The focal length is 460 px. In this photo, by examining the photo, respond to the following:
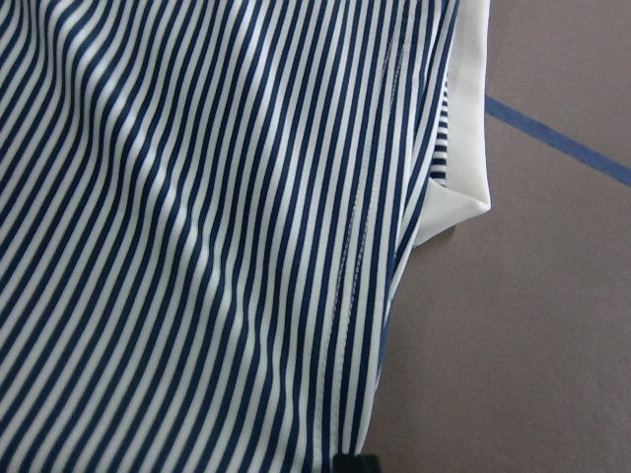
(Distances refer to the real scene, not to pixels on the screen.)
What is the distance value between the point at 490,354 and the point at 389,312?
0.052m

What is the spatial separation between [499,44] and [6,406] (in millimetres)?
283

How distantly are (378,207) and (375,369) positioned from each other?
68mm

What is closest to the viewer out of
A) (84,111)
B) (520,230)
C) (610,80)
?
(84,111)

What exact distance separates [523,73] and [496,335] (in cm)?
14.4

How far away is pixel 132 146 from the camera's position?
189 mm

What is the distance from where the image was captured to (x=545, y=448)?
0.198 m

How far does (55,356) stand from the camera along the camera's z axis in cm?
16.7

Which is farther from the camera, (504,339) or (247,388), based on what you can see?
(504,339)

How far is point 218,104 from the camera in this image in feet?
0.667

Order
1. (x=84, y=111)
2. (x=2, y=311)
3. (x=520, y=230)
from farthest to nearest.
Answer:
(x=520, y=230)
(x=84, y=111)
(x=2, y=311)

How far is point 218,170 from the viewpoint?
0.645ft

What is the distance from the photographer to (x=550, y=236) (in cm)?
22.6

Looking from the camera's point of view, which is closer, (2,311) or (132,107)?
(2,311)

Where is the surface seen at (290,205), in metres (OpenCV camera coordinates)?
(-0.011, -0.013, 0.194)

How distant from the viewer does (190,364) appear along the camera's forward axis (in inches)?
6.79

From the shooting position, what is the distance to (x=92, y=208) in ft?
0.601

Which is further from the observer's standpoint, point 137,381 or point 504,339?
point 504,339

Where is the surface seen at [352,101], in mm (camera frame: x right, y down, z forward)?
(17, -63, 214)

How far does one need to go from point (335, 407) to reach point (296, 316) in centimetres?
3.8

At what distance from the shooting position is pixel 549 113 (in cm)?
24.5

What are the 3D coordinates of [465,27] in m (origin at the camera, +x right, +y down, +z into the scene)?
(0.079, -0.110, 0.240)
